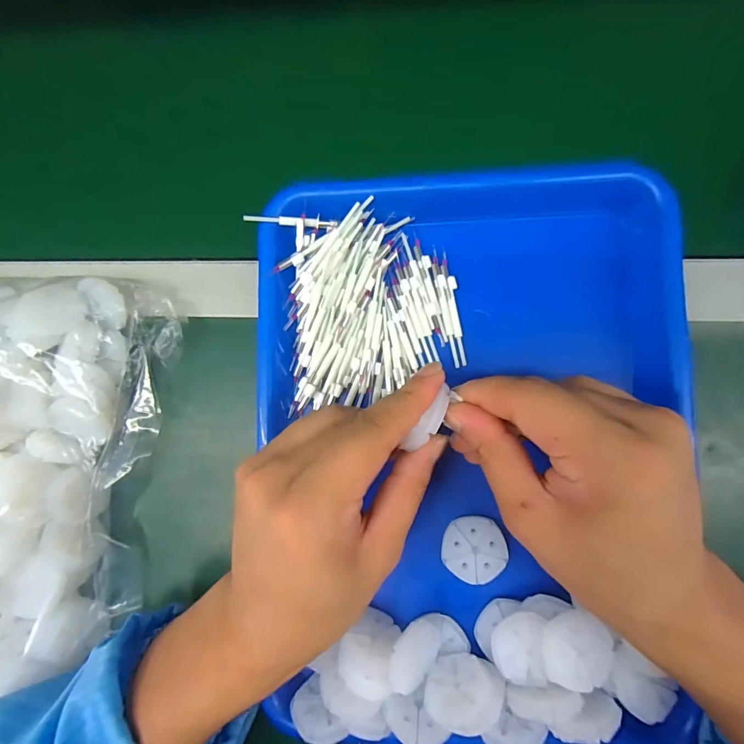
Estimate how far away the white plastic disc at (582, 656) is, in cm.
22.3
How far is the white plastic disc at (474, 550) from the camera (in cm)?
25.9
